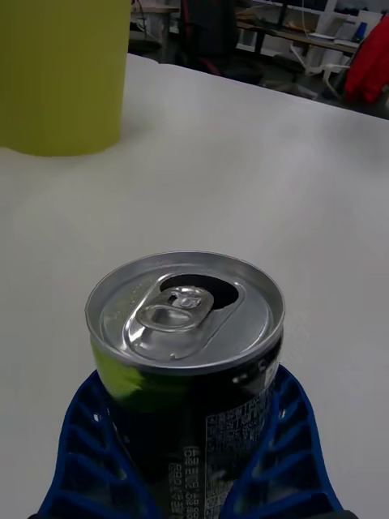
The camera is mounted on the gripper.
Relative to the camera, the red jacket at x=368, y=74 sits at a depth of 209.8cm.
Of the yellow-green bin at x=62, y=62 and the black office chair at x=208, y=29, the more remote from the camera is the black office chair.
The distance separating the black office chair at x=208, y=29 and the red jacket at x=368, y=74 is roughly 113.2cm.
